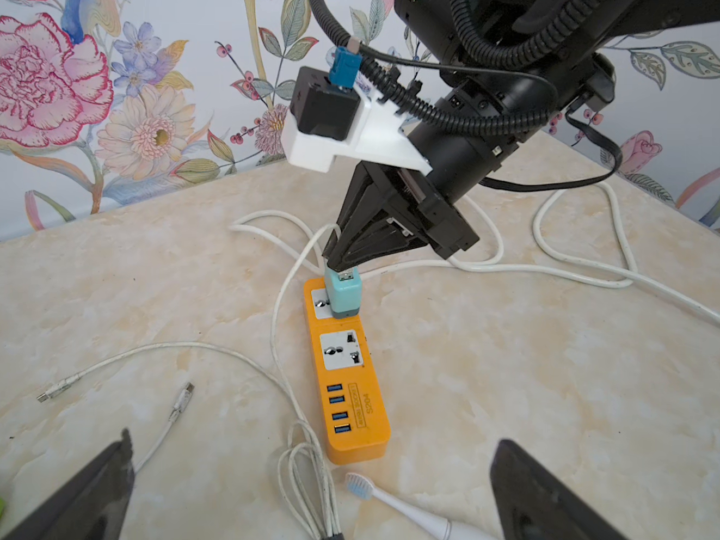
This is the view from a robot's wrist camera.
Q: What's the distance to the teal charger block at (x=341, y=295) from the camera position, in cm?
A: I'd say 32.1 cm.
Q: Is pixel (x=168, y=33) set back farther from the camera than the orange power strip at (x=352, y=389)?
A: yes
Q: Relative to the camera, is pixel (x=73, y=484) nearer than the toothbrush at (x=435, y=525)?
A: yes
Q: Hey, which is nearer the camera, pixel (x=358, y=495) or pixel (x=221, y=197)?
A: Pretty sure it's pixel (x=358, y=495).
